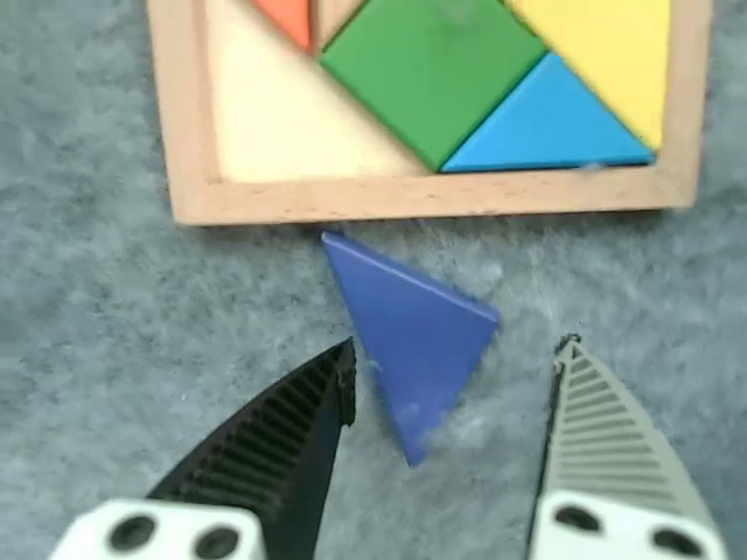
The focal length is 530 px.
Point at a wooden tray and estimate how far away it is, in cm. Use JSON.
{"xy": [211, 72], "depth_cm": 12.1}
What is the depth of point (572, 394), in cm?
10.2
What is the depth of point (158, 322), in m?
0.136
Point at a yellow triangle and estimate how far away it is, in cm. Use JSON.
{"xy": [613, 41], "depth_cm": 11.3}
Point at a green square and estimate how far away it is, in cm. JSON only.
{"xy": [432, 64], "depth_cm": 11.4}
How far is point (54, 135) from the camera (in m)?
0.127
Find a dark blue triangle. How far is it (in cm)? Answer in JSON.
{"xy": [424, 333], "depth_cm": 12.9}
